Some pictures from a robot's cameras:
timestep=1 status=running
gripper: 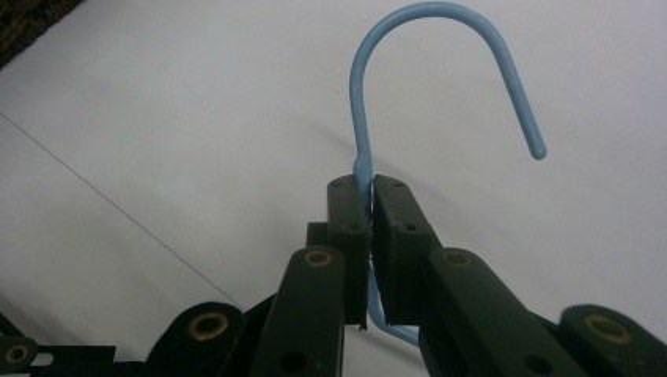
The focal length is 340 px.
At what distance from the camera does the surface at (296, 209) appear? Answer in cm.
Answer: 17.0cm.
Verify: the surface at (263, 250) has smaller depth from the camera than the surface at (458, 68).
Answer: Yes.
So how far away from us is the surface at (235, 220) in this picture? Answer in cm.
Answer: 16.9cm.
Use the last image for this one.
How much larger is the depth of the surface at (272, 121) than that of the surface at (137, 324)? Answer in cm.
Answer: 3.0cm.
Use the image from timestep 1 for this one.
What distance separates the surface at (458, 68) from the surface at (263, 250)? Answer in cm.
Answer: 14.6cm.
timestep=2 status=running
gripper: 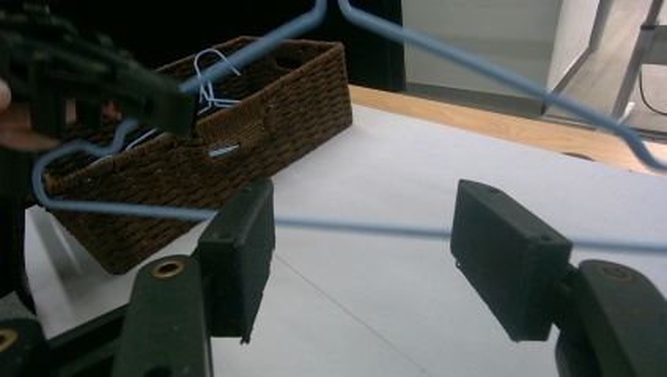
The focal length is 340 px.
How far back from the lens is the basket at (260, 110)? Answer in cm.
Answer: 40.4cm.
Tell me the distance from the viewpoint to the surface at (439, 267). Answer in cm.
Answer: 29.6cm.
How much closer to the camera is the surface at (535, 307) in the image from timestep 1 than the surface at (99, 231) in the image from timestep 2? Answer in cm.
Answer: 17.4cm.
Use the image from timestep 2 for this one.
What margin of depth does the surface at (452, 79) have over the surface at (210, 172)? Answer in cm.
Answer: 145.7cm.
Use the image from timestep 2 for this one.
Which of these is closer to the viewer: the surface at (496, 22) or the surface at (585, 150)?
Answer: The surface at (585, 150).
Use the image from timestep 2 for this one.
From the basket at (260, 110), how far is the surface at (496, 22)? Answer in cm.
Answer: 156.1cm.
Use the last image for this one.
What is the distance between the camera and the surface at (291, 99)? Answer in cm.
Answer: 43.1cm.
